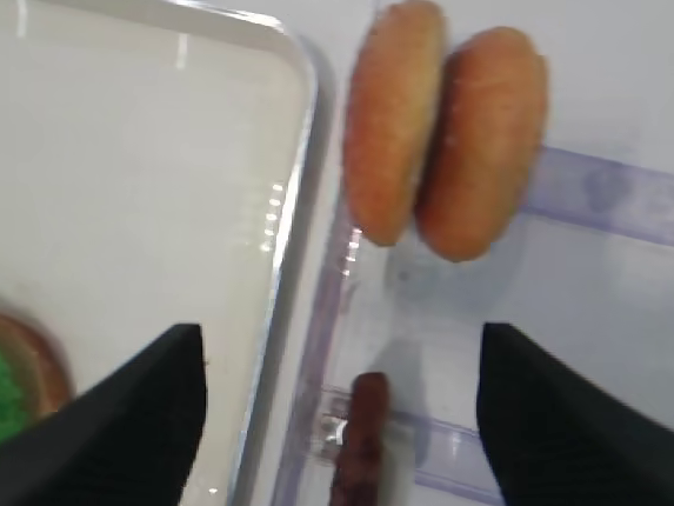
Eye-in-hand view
the depth at the spot at pixel [41, 20]? Answer: 0.287 meters from the camera.
What depth does the camera see the spot at pixel [346, 14] at? Answer: Roughly 0.275 meters from the viewpoint.
Give me the range from the camera to the spot at pixel [327, 146]. Answer: Depth: 0.281 meters.
In the actual world, the spot at pixel [180, 127] is how far from the spot at pixel [327, 146]? Answer: Roughly 0.074 meters in a straight line.
Looking at this photo, what's the depth of the spot at pixel [180, 127]? Answer: Looks like 0.285 meters.
